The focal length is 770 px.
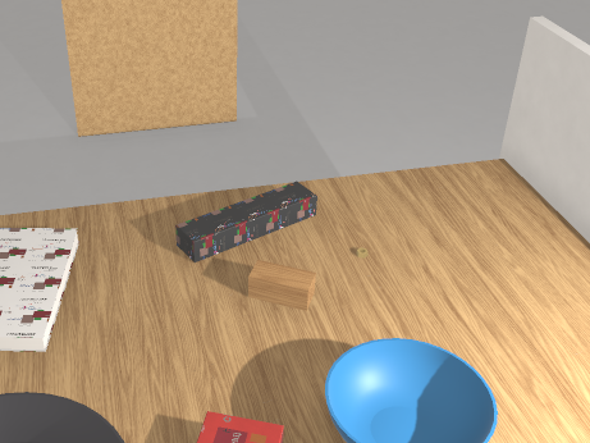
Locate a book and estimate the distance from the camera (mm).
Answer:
(1, 291), 899 mm

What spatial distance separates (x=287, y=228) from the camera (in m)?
1.074

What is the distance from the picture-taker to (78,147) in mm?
2533

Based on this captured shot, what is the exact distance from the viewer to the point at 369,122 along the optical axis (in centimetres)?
276.5

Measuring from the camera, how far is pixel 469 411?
0.789 meters

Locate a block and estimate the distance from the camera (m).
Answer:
(282,284), 0.922 m

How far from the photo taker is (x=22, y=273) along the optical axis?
929 millimetres

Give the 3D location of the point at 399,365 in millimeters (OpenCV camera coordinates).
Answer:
(109, 151, 829)

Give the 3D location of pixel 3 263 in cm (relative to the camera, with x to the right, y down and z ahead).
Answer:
(-36.8, 5.3, 94.3)

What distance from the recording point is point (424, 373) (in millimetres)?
825

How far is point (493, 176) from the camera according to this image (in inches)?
47.85

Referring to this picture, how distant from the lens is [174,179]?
7.841 feet
